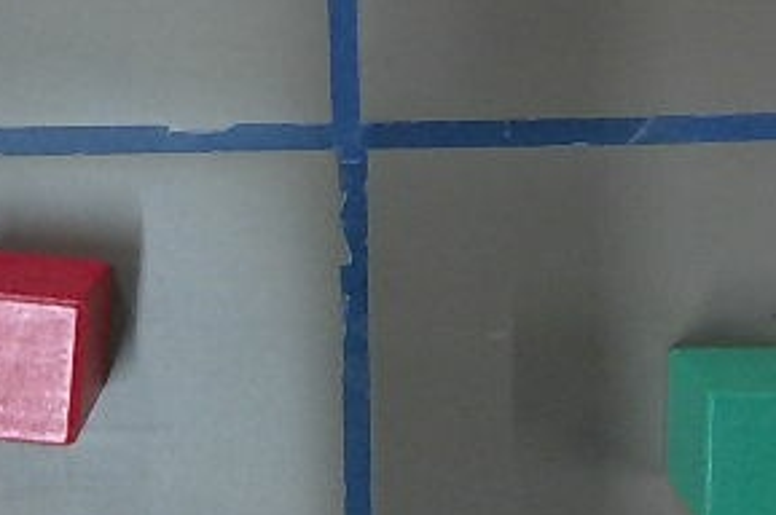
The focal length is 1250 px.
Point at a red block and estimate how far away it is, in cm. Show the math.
Location: (20, 325)
Endpoints: (9, 439), (25, 255)
Size in pixels = √((25 - 9)² + (439 - 255)²) = 185 px
True size ≈ 6.2 cm
Depth = focal length · true size / size in pixels = 1250 · 6.2 / 185 = 41.9 cm
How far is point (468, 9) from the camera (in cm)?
43.2
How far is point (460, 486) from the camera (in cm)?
45.3
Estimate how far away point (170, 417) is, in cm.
44.6
